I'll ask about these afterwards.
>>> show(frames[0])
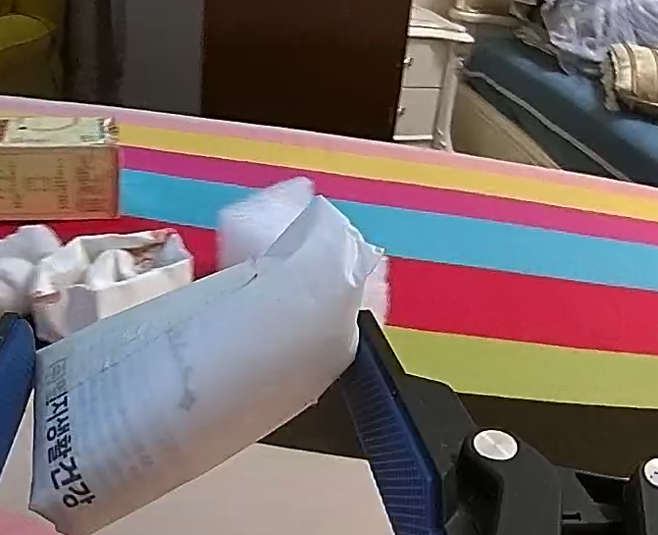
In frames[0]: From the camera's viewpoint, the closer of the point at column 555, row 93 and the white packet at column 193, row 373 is the white packet at column 193, row 373.
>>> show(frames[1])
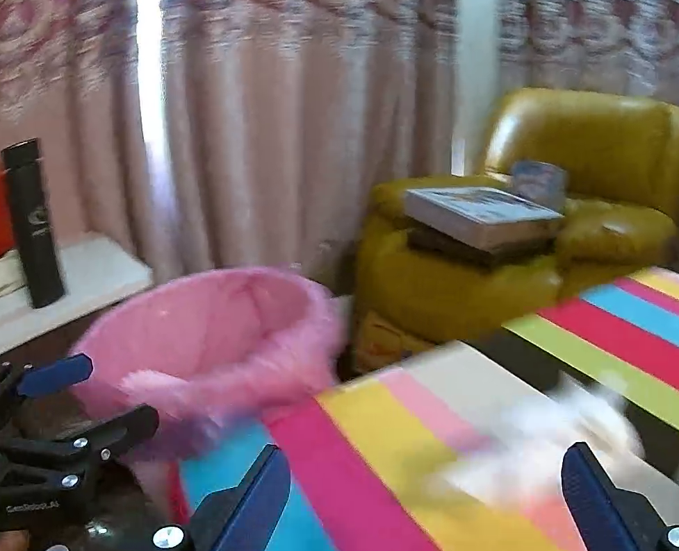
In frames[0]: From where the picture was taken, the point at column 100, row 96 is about 169 cm away.
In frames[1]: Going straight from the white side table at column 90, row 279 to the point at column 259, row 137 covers 72 cm.
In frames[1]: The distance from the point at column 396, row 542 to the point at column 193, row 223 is 101 cm.
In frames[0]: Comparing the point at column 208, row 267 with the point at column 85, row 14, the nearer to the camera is the point at column 208, row 267.
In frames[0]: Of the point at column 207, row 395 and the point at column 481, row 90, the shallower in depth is the point at column 207, row 395.
